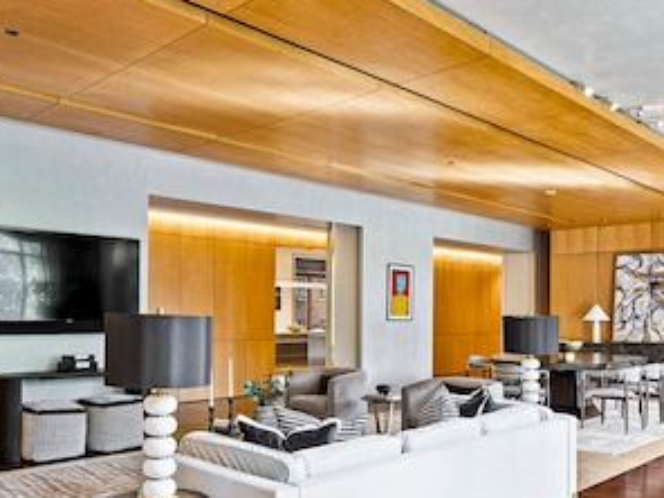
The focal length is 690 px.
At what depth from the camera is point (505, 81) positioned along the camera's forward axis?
16.9 ft

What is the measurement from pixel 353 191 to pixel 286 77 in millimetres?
4657

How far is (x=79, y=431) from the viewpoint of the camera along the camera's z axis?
6.09 m

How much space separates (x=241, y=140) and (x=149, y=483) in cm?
470

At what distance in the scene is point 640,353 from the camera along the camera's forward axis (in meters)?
11.1

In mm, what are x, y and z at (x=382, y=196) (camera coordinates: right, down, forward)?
(728, -719, 10025)

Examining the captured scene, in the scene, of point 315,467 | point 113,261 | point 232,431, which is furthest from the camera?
point 113,261

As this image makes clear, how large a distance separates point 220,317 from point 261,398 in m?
4.75

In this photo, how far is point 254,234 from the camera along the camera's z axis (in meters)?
10.7

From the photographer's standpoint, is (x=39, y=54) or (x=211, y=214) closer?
(x=39, y=54)

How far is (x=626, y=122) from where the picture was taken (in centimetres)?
640

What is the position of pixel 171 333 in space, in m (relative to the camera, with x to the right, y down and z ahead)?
(-0.63, 0.34, 2.71)

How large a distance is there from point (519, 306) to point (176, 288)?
6783mm

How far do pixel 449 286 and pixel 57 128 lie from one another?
8533mm

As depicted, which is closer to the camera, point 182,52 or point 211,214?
point 182,52

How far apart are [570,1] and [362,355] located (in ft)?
20.1

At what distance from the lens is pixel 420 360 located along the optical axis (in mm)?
10604

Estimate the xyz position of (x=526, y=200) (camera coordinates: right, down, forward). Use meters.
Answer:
(2.81, -0.66, 10.10)

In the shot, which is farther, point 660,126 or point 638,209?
point 638,209

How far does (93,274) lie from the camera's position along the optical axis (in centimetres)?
680

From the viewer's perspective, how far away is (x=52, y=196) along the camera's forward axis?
6.63 metres

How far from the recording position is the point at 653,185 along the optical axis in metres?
8.74

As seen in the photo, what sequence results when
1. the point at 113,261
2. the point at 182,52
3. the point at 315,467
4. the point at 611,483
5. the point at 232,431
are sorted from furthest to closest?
the point at 113,261 > the point at 611,483 > the point at 182,52 > the point at 232,431 > the point at 315,467
